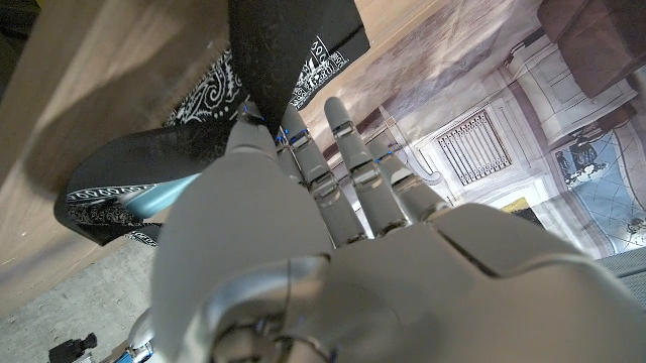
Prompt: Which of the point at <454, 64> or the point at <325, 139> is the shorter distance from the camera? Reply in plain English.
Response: Should be the point at <454, 64>.

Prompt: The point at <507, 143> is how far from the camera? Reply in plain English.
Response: The camera is 665mm from the point at <507, 143>.

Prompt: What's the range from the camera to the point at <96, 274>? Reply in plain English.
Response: Roughly 733mm from the viewpoint.

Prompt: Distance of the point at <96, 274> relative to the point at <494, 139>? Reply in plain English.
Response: Close to 1311mm.

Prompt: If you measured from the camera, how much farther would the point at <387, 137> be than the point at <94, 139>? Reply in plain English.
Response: 587mm behind.

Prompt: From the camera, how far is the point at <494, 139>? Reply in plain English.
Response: Looks like 670mm.

